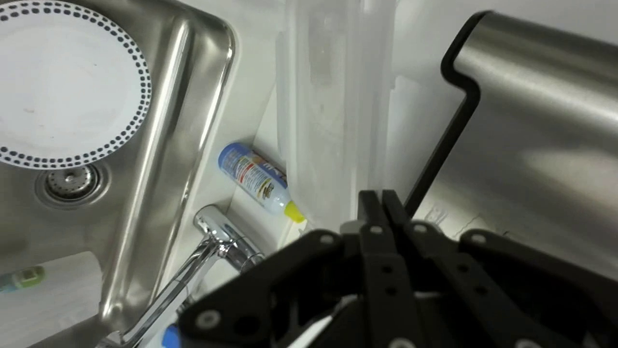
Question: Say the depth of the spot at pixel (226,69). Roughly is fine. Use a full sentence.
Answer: The range from the camera to the spot at pixel (226,69) is 0.62 meters.

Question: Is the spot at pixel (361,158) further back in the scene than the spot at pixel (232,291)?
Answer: yes

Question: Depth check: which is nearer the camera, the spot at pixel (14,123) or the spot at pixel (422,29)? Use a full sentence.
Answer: For the spot at pixel (14,123) versus the spot at pixel (422,29), closer to the camera is the spot at pixel (422,29).

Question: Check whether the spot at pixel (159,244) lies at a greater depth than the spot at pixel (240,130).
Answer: yes

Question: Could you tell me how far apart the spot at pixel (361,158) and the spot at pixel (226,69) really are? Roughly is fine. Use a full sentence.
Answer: The spot at pixel (226,69) lies at a distance from the spot at pixel (361,158) of about 0.51 meters.

